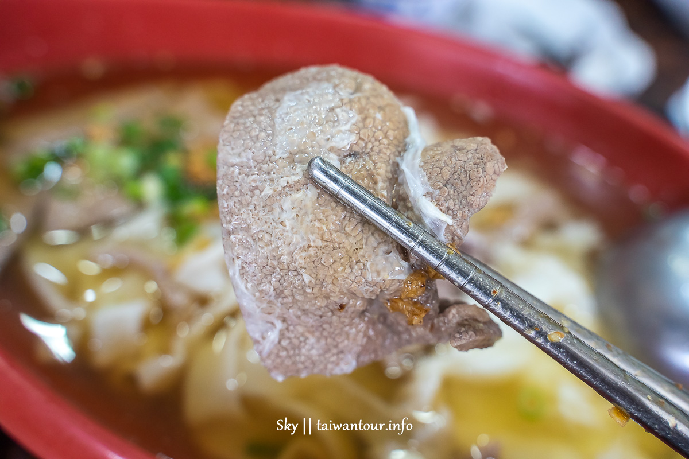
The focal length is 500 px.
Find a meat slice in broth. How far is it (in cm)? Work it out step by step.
Position in the image: (322, 241)
Endpoints: (306, 68), (372, 360)
Size in the image = sqrt((372 - 306)^2 + (360 - 68)^2) = 299 px
Real size ≈ 5.5 cm
Depth = focal length * real size / size in the image = 500 * 5.5 / 299 = 9.2 cm
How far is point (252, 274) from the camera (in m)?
0.09
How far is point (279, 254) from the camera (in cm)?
9.0
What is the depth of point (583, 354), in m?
0.09
